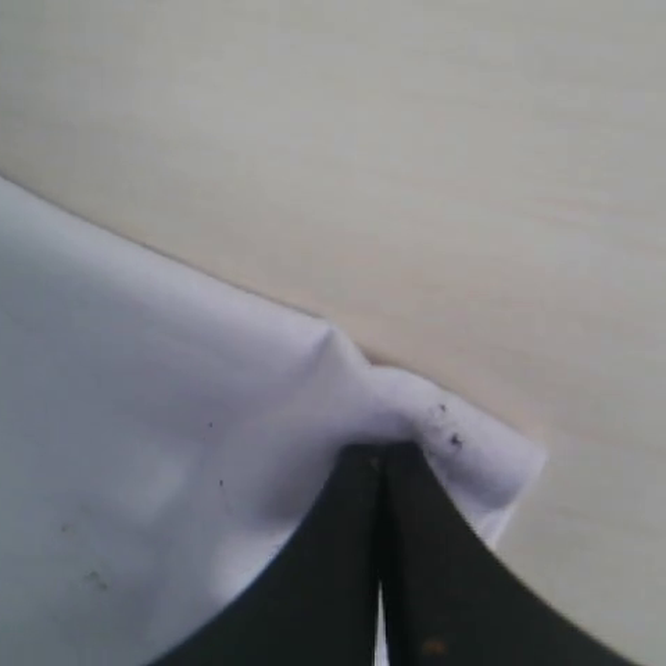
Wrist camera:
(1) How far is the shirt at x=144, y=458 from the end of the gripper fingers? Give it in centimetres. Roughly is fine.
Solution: 5
